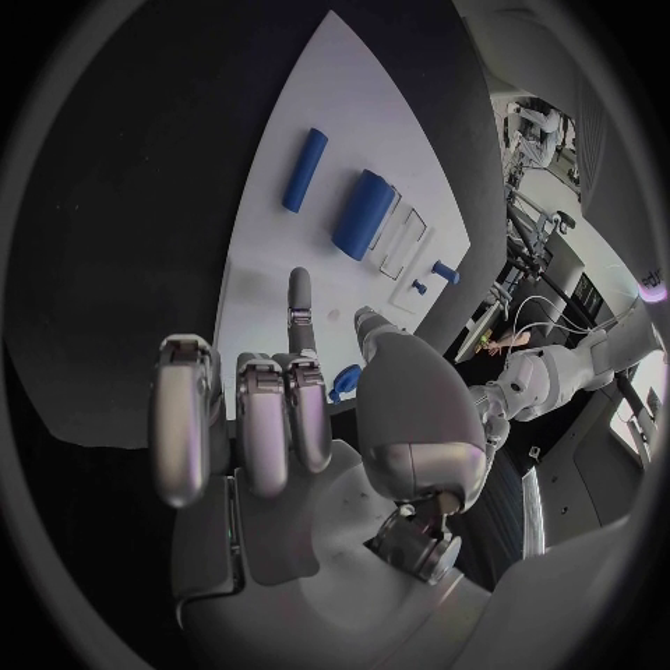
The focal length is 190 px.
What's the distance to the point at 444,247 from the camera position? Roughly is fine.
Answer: 0.26 m.
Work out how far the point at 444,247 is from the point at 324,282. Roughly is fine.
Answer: 0.21 m.
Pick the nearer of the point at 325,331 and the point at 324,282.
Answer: The point at 324,282.
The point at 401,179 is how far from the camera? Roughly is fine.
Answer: 0.16 m.
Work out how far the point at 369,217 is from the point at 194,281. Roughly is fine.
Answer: 0.15 m.
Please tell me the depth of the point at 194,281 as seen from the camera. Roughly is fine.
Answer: 0.13 m.
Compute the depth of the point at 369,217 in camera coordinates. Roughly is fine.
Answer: 0.14 m.
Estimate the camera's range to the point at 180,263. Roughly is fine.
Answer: 0.12 m.
